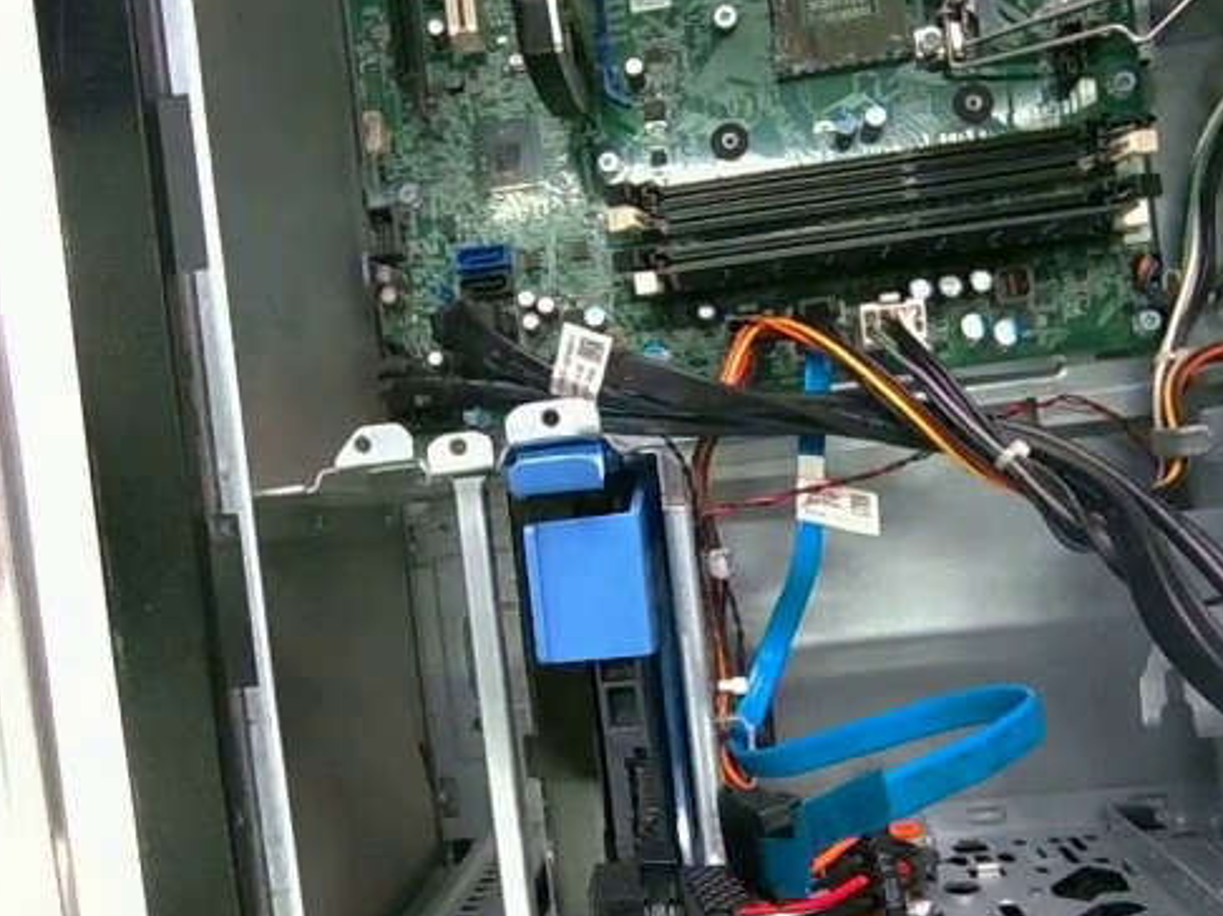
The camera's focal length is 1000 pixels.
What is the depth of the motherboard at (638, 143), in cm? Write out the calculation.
True span ≈ 24.1 cm
Edge pixels: (361, 143), (1153, 143)
Span in pixels = 1153 - 361 = 792 px
Distance from the camera = focal length * true span / span in pixels = 1000 * 24.1 / 792 = 30.4 cm
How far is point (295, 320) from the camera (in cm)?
25.4
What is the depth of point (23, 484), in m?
0.372
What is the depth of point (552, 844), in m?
0.191
